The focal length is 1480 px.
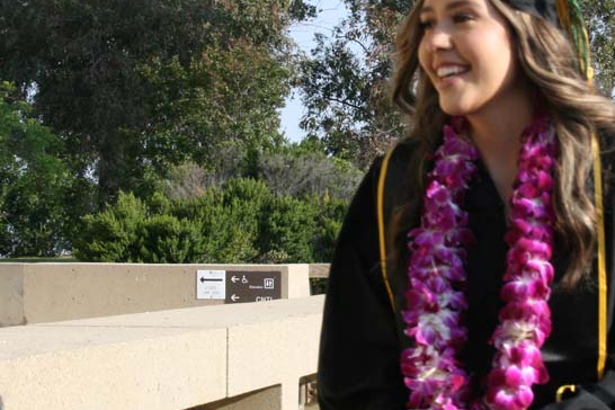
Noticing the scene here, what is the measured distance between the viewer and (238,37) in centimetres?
3029

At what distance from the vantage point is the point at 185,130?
97.9 feet

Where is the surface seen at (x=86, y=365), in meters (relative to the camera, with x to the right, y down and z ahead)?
(-0.54, 0.39, 3.73)

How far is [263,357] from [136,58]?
24632mm

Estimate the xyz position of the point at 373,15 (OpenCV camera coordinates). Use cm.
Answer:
(132, -382, 2973)

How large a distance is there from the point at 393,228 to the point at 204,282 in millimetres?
13463

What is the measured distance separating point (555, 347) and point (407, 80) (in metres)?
0.70

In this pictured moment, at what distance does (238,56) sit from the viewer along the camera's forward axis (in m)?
29.3

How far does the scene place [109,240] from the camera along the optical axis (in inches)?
836

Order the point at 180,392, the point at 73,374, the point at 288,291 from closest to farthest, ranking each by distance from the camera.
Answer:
1. the point at 73,374
2. the point at 180,392
3. the point at 288,291

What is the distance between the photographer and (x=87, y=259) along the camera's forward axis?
21.5 m

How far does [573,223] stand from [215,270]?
13.7m

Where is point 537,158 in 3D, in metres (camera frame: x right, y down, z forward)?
(0.41, -0.08, 2.64)

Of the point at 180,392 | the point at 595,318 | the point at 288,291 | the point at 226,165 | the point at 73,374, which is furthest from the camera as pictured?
the point at 226,165

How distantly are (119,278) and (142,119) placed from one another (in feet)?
41.6

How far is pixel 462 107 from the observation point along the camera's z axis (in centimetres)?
267

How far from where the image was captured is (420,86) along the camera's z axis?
292 centimetres

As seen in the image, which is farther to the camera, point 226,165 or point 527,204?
point 226,165

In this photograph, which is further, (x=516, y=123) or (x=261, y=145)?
(x=261, y=145)

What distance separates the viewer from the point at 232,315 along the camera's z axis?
18.0ft

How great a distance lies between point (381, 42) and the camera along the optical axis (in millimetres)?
29403

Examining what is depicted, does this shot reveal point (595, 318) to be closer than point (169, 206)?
Yes

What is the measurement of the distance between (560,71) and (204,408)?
292 centimetres
